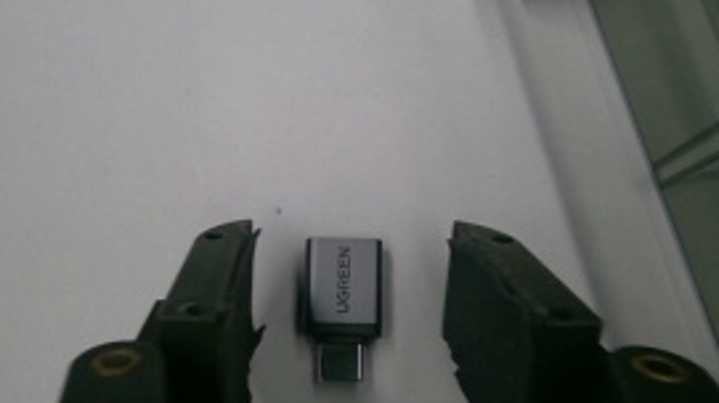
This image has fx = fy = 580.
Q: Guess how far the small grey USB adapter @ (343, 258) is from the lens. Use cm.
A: The camera sees the small grey USB adapter @ (343, 258) at a depth of 10.7 cm.
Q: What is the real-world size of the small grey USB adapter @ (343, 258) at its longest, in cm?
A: The overall length of the small grey USB adapter @ (343, 258) works out to 2.6 cm.
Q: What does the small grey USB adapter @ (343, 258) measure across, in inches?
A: The span of the small grey USB adapter @ (343, 258) from edge to edge is 0.6 in.
